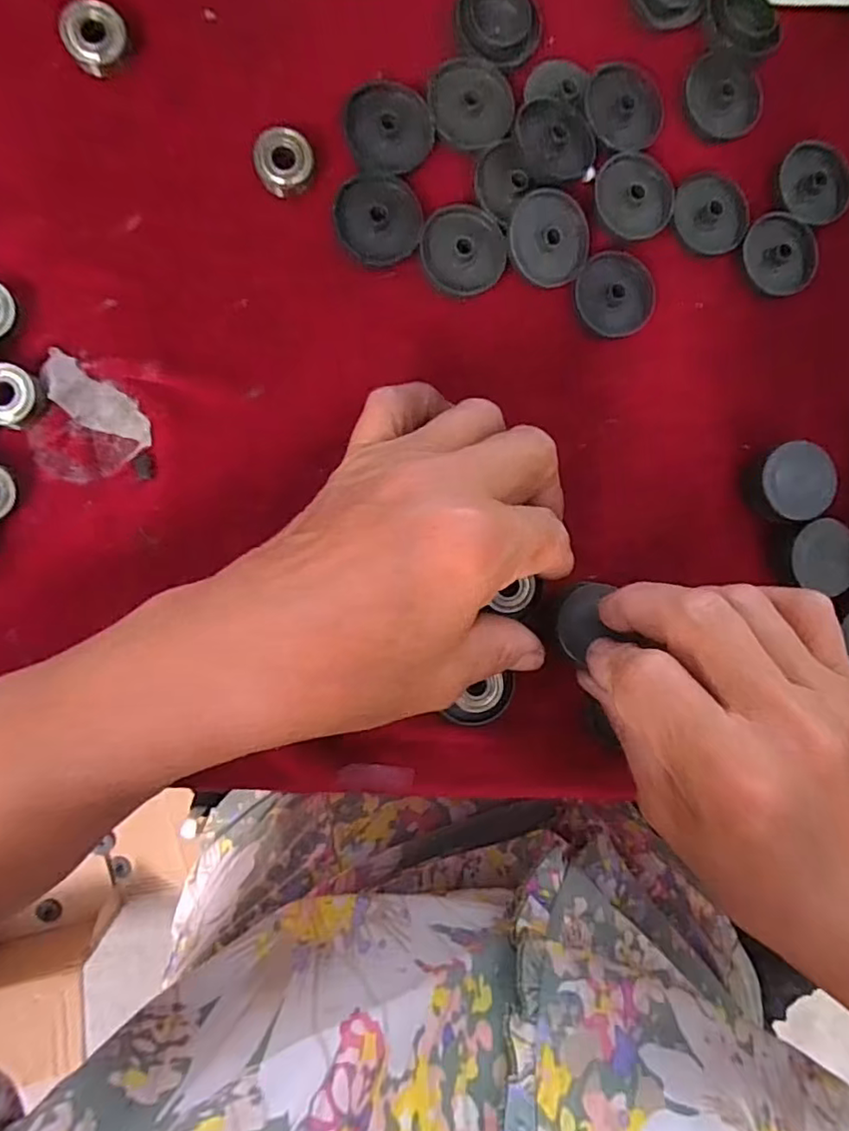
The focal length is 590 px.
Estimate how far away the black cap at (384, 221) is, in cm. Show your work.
Endpoints: (378, 174), (378, 269)
Real span: about 3.7 cm
Span in pixels = 269 - 174 = 95 px
Depth = focal length * real span / span in pixels = 590 * 3.7 / 95 = 23.0 cm
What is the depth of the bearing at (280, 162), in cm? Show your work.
Endpoints: (284, 126), (284, 199)
Real span: about 2.7 cm
Span in pixels = 199 - 126 = 73 px
Depth = focal length * real span / span in pixels = 590 * 2.7 / 73 = 21.8 cm
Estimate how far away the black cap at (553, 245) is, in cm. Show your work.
Endpoints: (548, 188), (548, 289)
Real span: about 4.0 cm
Span in pixels = 289 - 188 = 101 px
Depth = focal length * real span / span in pixels = 590 * 4.0 / 101 = 23.4 cm
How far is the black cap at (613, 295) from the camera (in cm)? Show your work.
Endpoints: (613, 250), (613, 340)
Real span: about 3.7 cm
Span in pixels = 340 - 250 = 90 px
Depth = focal length * real span / span in pixels = 590 * 3.7 / 90 = 24.3 cm
